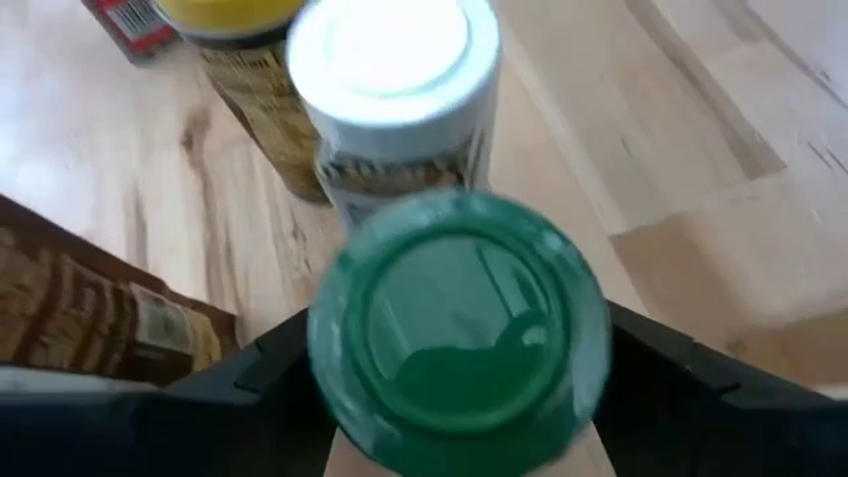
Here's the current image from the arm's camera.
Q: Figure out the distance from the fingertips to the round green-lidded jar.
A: About 44 mm from the round green-lidded jar.
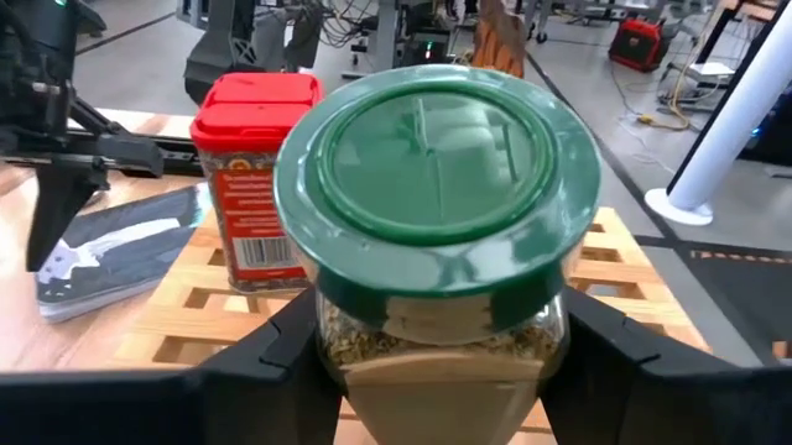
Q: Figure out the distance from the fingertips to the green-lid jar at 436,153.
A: About 52 mm from the green-lid jar at 436,153.
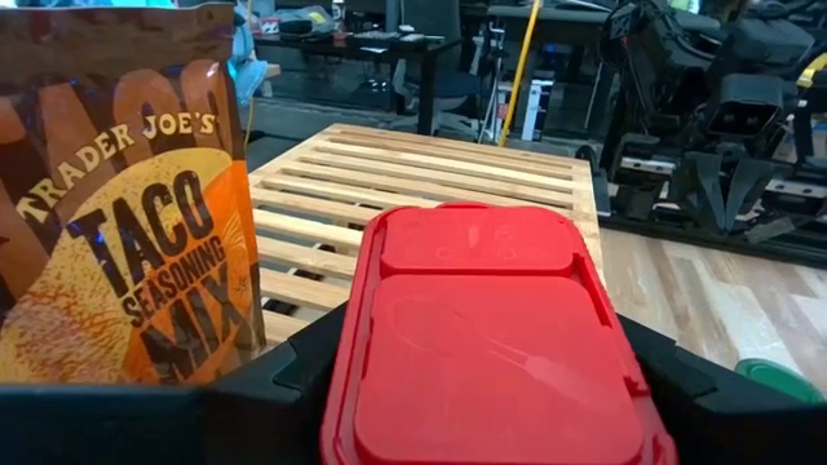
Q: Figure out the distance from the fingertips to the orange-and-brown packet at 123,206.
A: About 84 mm from the orange-and-brown packet at 123,206.
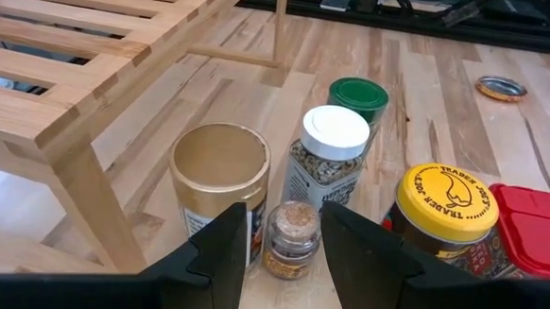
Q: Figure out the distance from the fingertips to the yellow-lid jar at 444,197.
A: About 108 mm from the yellow-lid jar at 444,197.
